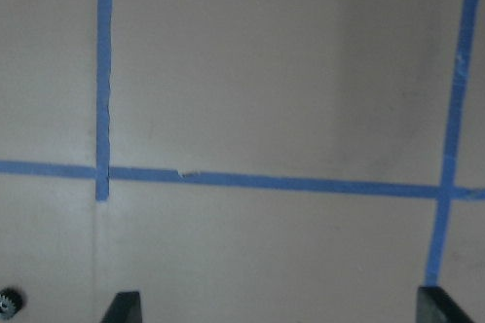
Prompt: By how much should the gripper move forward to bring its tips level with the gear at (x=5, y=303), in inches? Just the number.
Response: 6.8

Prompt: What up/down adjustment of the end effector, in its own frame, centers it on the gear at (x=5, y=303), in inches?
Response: 3.5 down

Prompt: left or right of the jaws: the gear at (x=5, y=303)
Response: left

